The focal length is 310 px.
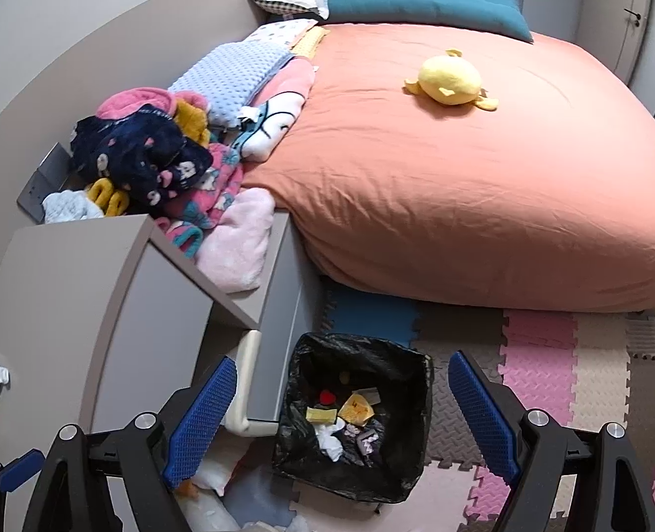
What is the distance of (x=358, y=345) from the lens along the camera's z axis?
27.13 inches

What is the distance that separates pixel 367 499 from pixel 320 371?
375 mm

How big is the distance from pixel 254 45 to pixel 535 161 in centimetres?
88.1

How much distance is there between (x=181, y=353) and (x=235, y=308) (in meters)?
0.141

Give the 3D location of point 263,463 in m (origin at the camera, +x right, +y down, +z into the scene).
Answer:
(-0.202, 0.597, 0.773)

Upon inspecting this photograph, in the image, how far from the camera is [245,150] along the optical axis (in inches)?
25.33

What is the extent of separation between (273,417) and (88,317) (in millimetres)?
511

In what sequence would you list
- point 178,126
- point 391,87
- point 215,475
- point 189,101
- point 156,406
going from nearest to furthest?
point 156,406 < point 178,126 < point 189,101 < point 215,475 < point 391,87

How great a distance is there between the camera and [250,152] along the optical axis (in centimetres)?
64.7

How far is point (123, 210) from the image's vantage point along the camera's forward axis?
0.472 meters

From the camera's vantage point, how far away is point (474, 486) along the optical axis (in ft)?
2.059

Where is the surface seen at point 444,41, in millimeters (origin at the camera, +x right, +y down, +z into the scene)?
(493, -987, 986)

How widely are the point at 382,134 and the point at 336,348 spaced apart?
0.525m

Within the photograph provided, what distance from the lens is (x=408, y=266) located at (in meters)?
0.729

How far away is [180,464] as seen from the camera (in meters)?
0.063

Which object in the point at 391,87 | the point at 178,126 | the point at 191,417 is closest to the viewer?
the point at 191,417

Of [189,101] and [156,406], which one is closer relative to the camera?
[156,406]

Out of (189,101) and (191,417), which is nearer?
(191,417)

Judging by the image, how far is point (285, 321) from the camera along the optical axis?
685mm

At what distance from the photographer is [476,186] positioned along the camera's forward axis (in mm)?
578

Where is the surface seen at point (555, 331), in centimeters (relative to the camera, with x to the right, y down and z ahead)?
(75.2, 21.4, 78.7)

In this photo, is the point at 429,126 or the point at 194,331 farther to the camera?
the point at 429,126

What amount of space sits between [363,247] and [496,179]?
34.6 cm
